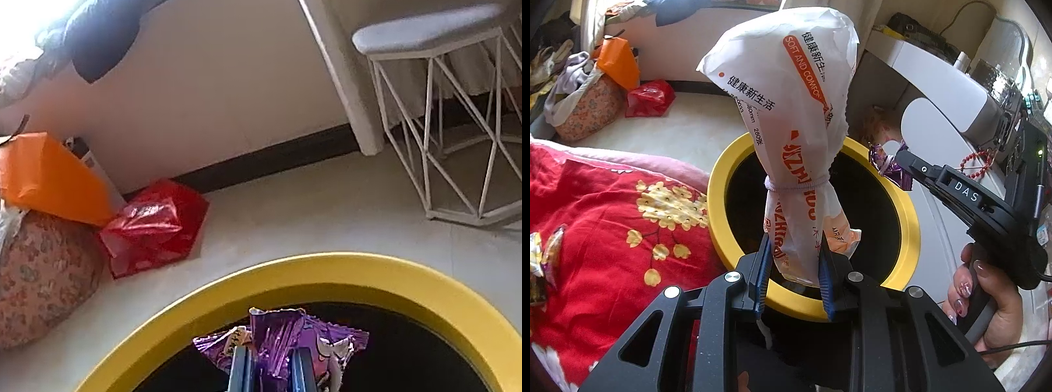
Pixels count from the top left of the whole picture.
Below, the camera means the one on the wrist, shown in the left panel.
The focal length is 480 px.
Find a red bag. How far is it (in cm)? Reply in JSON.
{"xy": [160, 222], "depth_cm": 140.9}
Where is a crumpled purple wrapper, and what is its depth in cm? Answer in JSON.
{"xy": [275, 348], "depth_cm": 12.5}
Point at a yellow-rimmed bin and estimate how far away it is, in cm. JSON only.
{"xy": [493, 333], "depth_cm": 17.5}
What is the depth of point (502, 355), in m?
0.17
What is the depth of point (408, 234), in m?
1.02
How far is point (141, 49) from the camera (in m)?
1.29
